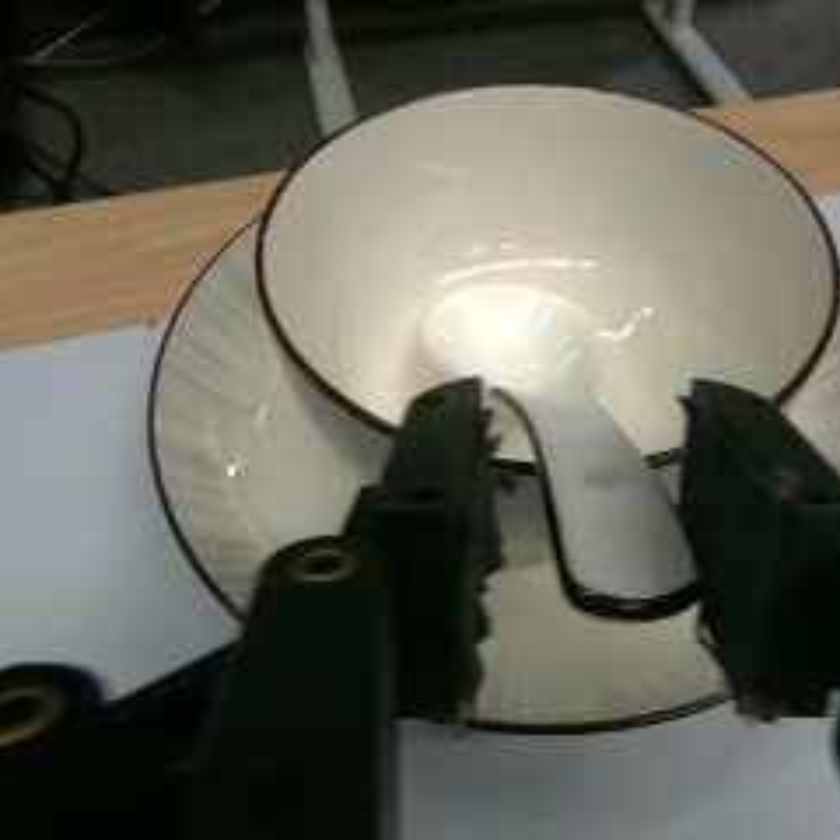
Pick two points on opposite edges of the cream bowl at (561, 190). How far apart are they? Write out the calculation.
True size ≈ 11.1 cm
Opposite edges: (262, 233), (839, 300)
Apparent size = √((839 - 262)² + (300 - 233)²) = 581 px
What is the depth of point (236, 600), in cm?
14.7
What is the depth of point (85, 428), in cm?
20.7
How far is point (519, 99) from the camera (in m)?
0.18
